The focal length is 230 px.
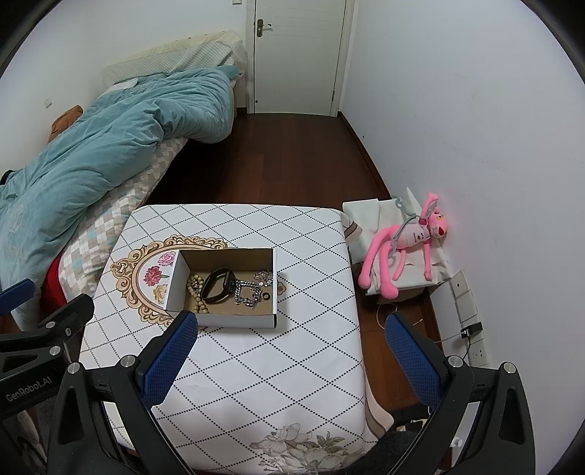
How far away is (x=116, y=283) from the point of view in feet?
1.279

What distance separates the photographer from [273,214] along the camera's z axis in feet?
1.748

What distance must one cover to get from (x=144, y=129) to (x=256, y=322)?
2.251ft

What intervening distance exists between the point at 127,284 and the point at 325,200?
1.072 metres

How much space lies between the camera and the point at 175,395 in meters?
0.281

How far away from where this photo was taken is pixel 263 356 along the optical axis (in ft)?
1.124

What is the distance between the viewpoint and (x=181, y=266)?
14.94 inches

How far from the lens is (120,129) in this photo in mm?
492

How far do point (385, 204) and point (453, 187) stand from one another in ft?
1.064

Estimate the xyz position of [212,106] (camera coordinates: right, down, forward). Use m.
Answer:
(-0.434, -0.785, 1.010)

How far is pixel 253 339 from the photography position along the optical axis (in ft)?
1.174

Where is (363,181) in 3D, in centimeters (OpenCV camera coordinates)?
(47.4, -43.9, 138.3)

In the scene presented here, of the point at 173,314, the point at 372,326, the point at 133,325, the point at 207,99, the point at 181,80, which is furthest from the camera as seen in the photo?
the point at 181,80

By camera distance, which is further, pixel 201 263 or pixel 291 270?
pixel 291 270

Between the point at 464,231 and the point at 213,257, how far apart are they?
768 mm

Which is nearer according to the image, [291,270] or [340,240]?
[291,270]

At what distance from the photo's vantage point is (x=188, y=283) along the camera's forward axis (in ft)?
1.314

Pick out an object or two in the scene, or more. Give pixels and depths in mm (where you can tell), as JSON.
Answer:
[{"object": "patterned table", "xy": [256, 373], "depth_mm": 324}, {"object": "small dark ring", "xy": [266, 295]}, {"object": "black band", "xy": [218, 285]}, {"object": "pink plush toy", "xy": [406, 241], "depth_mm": 774}, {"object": "white door", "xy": [300, 59], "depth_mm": 1535}, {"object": "open white cardboard box", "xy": [238, 320], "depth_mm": 333}]
